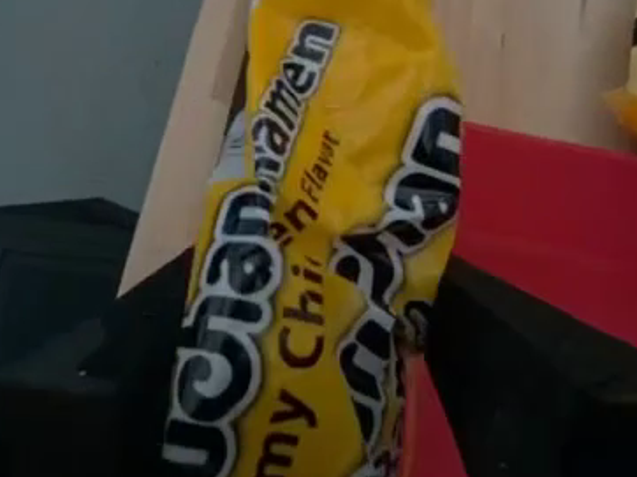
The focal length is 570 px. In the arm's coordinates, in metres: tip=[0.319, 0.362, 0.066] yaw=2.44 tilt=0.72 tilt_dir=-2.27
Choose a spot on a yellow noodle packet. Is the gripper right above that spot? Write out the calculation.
Yellow noodle packet: pixel (321, 224)
Spot straight below the gripper: (325, 275)
Gap right in the picture ≈ -0.003 m
Gap up in the picture ≈ -0.001 m
Picture right, in the arm's axes = (cos(yaw), sin(yaw)) = (cos(2.44), sin(2.44)) = (-0.764, 0.645)
Picture up, in the arm's axes = (-sin(yaw), cos(yaw)) = (-0.645, -0.764)
Move = gap right * picture right + gap up * picture up = -0.003 * (-0.764, 0.645) + (-0.001) * (-0.645, -0.764) = (0.003, -0.001) m
New position = tip + move = (0.319, 0.362) + (0.003, -0.001) = (0.322, 0.361) m
Length of the move = sqrt(0.003^2 + (-0.001)^2) = 0.003 m
Lined up (within 0.02 m)? 0.003 < 0.02, so yes
